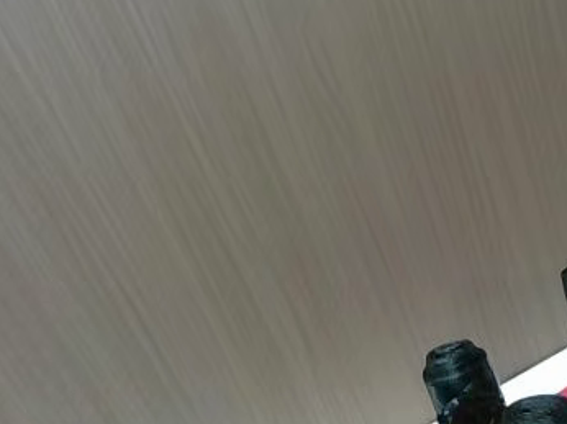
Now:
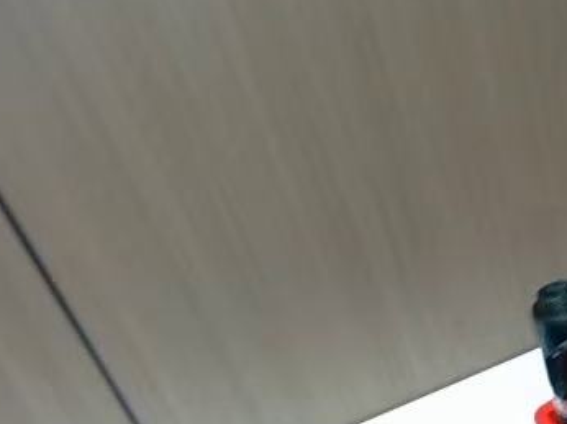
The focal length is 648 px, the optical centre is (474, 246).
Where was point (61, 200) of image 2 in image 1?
out of view
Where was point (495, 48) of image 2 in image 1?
[382, 134]
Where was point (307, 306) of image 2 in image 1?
[218, 395]
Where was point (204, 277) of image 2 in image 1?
[110, 376]
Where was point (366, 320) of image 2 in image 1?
[279, 402]
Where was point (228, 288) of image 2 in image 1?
[136, 385]
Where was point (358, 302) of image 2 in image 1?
[270, 385]
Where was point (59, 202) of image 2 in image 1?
out of view
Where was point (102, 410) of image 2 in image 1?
out of view
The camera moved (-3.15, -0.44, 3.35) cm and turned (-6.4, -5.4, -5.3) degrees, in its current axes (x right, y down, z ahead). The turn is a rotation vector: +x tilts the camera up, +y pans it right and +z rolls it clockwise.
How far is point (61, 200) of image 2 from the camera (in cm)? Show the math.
Same point in image 1: out of view, so can't triangulate
Depth ≈ 44.2 cm
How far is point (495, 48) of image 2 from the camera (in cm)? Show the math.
Same point in image 1: (382, 134)
Lens distortion: small
With the camera's turn undone = (382, 134) rotated by (6.4, 5.4, 5.3) degrees = (456, 54)
Parallax in x = 456 − 495 = -39 px
Pixels from centre = 456 − 474 = -18 px
Depth = (focal length × move right − pixels from centre × move ahead) ÷ parallax = (648 × (-3.15) − (-18) × 3.35) ÷ (-39) = (-2041.2 − (-60.3)) ÷ (-39) = -1980.9 ÷ (-39) = 50.8 cm
